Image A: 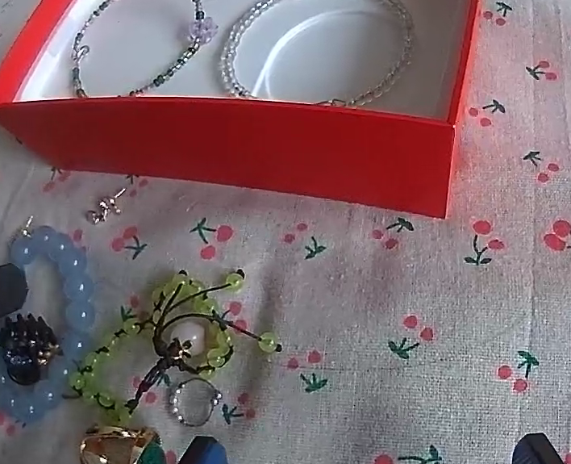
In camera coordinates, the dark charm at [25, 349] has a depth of seventeen centimetres.
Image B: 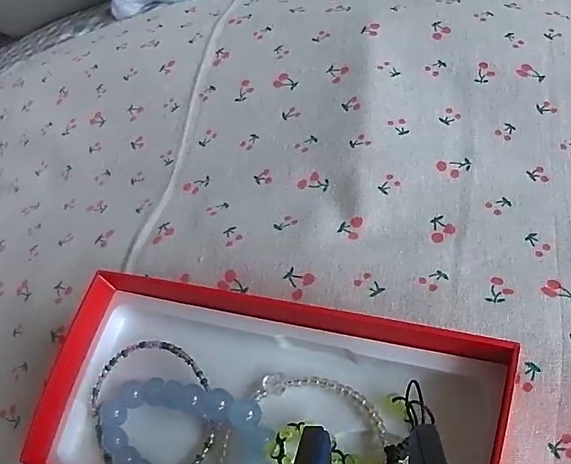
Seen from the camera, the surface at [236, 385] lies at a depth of eighteen centimetres.
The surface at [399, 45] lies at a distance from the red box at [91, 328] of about twenty-five centimetres.
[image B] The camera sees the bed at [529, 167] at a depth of twenty-five centimetres.
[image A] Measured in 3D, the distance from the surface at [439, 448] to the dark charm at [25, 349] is fifteen centimetres.
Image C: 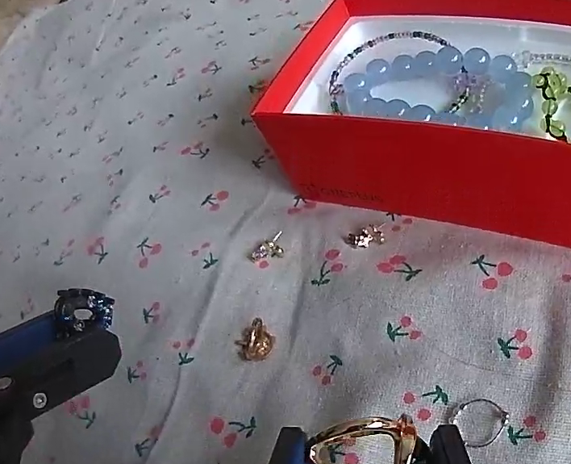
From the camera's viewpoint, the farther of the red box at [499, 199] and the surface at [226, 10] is the surface at [226, 10].
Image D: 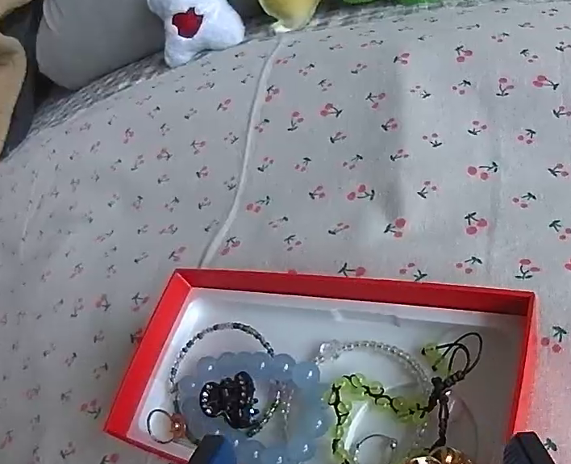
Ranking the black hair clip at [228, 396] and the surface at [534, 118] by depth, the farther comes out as the surface at [534, 118].
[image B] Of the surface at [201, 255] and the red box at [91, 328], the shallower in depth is the red box at [91, 328].
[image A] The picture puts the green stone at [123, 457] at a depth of thirteen centimetres.
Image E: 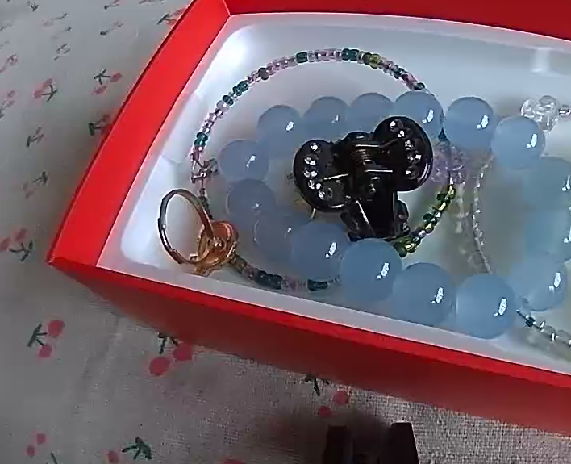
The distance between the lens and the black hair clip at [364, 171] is nine centimetres.
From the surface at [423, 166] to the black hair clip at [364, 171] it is one centimetre.
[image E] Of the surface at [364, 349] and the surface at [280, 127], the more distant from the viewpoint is the surface at [280, 127].
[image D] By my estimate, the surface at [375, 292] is twenty centimetres from the camera.
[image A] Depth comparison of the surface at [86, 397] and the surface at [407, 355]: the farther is the surface at [86, 397].
